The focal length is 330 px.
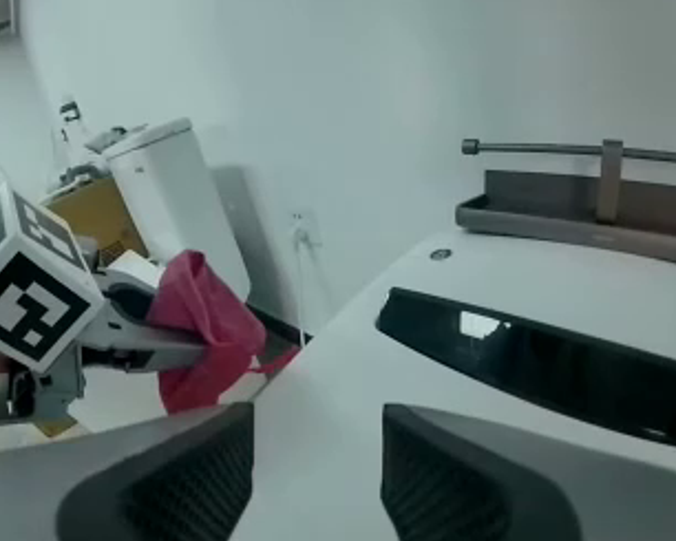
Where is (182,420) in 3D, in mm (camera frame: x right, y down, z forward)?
(-46, 46, 91)

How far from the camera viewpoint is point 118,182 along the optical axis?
2.482 feet

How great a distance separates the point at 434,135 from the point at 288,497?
0.43 metres

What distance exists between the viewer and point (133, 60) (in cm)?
81.3

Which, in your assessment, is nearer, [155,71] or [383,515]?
[383,515]

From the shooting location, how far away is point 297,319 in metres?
0.95

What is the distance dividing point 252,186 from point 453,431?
739 mm

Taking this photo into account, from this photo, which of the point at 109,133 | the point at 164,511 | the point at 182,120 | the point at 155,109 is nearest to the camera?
the point at 164,511

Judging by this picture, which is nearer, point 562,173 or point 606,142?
point 606,142

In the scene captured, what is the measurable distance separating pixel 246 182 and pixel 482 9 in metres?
0.60

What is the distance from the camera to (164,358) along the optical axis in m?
0.24

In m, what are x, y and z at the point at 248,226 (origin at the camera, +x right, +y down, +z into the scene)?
(-0.236, -0.115, 0.850)

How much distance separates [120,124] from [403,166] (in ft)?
4.26

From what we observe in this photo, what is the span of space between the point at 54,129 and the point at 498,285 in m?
3.22

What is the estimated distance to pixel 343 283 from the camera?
28.18 inches

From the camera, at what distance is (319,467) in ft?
0.71

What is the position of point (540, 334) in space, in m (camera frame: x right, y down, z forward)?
(0.139, 0.046, 0.213)

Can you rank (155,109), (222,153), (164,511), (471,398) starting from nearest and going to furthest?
(164,511) → (471,398) → (222,153) → (155,109)

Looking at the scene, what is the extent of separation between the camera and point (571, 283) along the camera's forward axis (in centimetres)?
24.1

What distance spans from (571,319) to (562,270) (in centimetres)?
6.1

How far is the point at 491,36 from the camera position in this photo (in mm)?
303

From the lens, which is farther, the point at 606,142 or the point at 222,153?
the point at 222,153

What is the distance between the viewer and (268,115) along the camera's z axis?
589 mm
